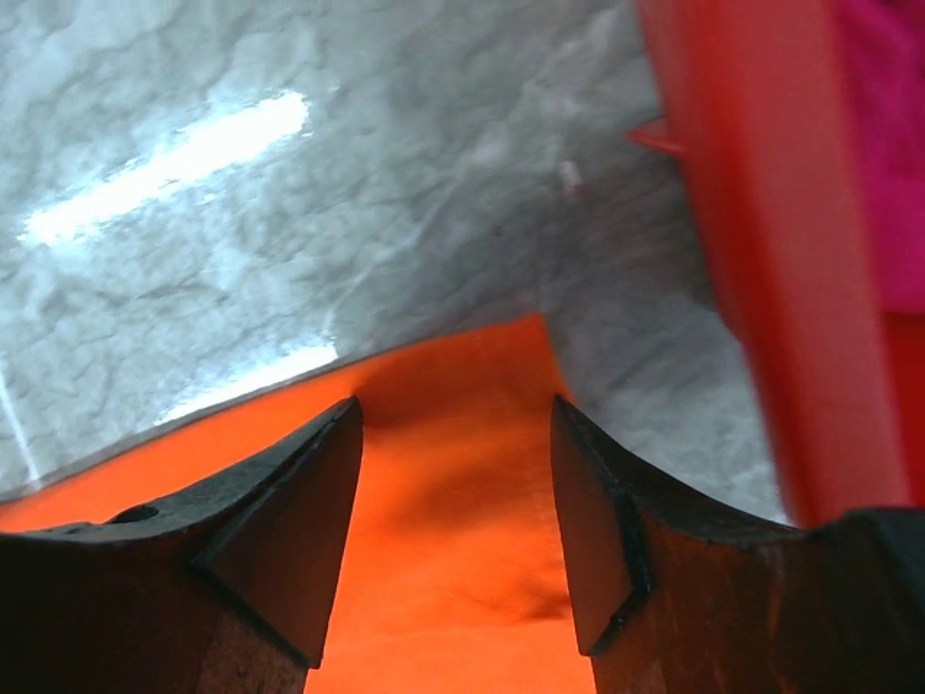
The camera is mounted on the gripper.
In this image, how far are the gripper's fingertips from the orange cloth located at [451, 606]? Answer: 7.1 cm.
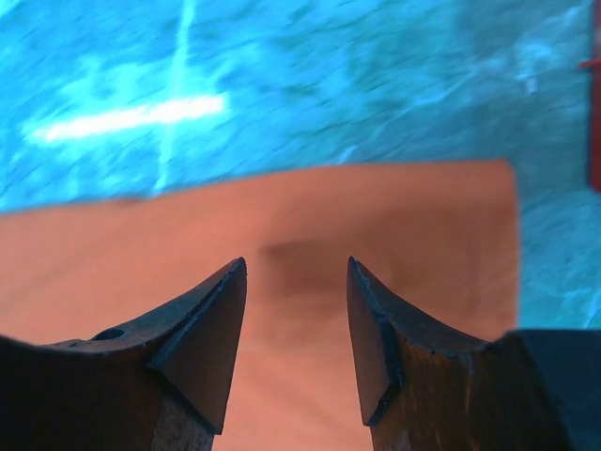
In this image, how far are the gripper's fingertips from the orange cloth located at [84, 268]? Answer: 11.1 cm.
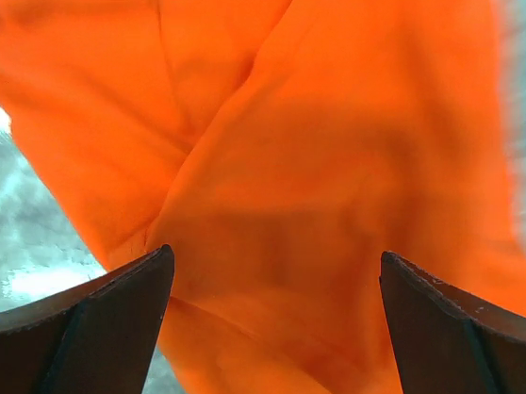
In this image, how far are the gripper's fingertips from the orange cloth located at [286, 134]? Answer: 6.3 cm.
